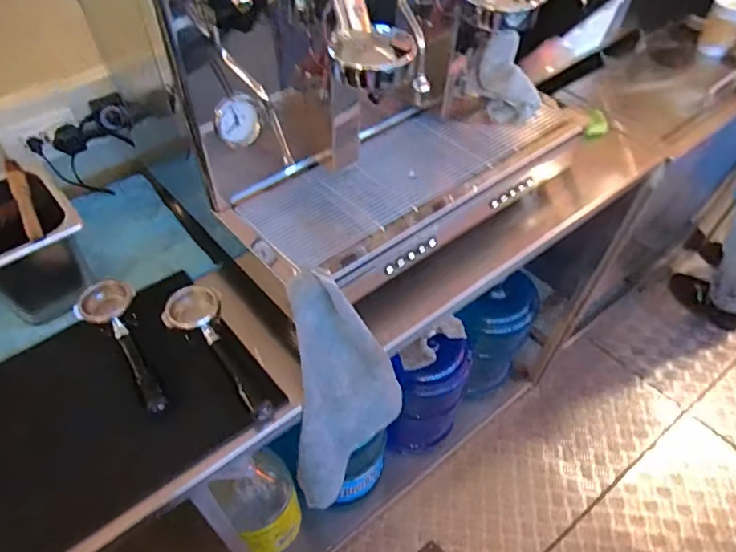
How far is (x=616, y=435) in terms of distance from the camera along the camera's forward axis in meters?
1.538

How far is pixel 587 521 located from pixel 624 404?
41.7cm

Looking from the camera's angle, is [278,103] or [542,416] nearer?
[278,103]

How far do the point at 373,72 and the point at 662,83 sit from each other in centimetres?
110.2

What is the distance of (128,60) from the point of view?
31.13 inches

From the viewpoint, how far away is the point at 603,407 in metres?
1.596

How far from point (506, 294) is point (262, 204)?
79.7 centimetres

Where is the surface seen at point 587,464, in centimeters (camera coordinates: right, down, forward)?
(64.2, 56.0, 147.3)

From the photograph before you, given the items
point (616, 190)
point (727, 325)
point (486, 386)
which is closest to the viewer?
point (616, 190)

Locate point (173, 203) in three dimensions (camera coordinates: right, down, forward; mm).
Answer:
(-357, -128, 933)

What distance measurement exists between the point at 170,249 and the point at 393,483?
92.0 centimetres

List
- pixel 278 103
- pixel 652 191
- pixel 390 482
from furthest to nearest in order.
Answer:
pixel 390 482, pixel 652 191, pixel 278 103

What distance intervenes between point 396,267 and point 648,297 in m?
1.561

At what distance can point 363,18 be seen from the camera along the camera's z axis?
59.0 centimetres

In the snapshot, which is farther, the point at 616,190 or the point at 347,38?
the point at 616,190

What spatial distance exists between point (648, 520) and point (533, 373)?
499 millimetres

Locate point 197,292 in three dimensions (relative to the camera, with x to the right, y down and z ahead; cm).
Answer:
(-23.0, 2.5, 67.1)

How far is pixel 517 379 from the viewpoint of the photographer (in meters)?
1.602

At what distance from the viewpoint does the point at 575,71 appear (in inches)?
36.79

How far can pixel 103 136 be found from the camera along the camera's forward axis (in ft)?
2.829

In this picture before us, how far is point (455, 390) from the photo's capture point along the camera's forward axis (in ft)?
4.257

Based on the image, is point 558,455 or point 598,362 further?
point 598,362

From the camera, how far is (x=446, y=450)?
1.464m
